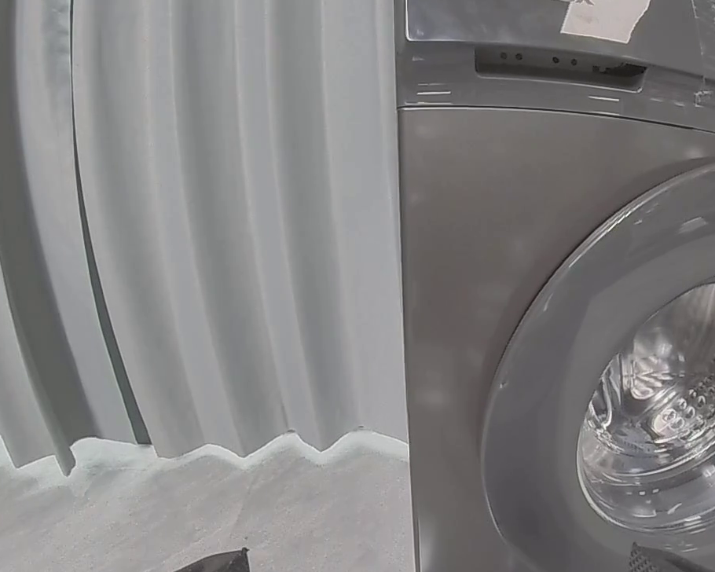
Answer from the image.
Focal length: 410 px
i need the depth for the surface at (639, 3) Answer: 218 mm.
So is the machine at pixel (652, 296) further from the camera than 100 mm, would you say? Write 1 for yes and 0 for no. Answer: 1
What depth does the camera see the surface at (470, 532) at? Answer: 357 mm.
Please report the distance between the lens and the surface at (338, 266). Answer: 903 mm.
